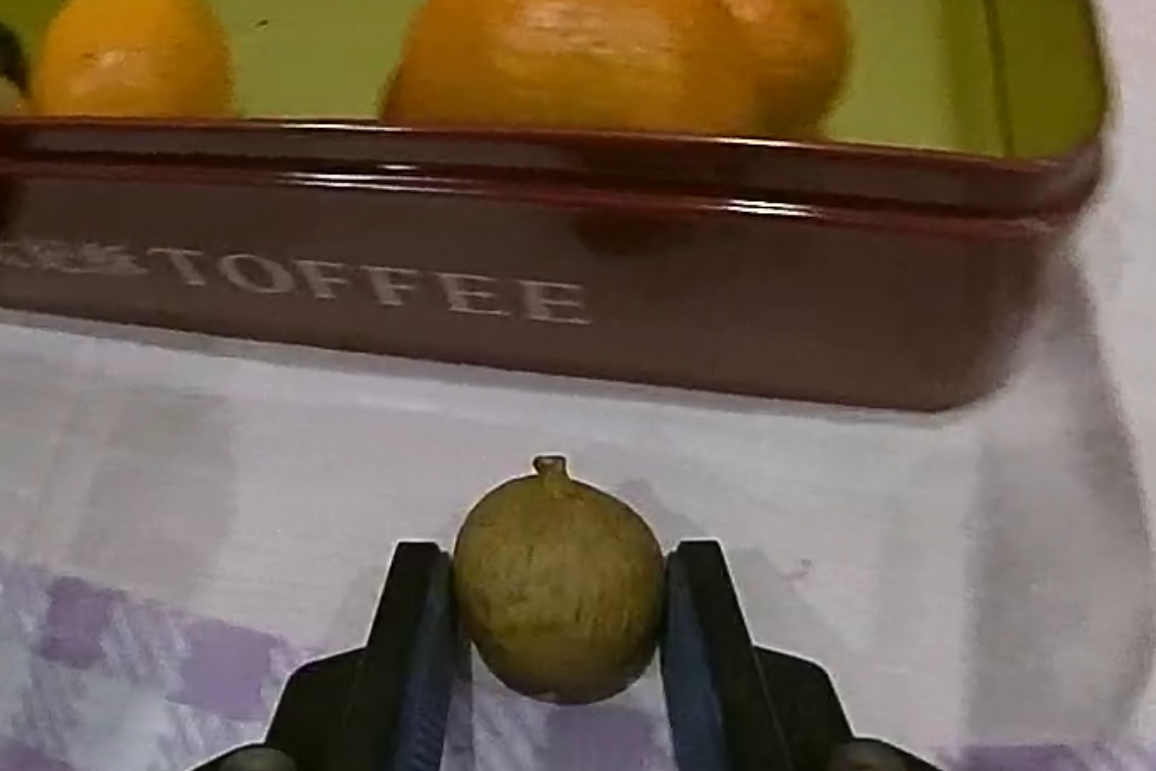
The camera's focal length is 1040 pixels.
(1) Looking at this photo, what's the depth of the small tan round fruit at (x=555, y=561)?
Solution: 0.110 m, roughly.
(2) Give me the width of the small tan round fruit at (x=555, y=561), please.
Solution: Approximately 0.026 m.
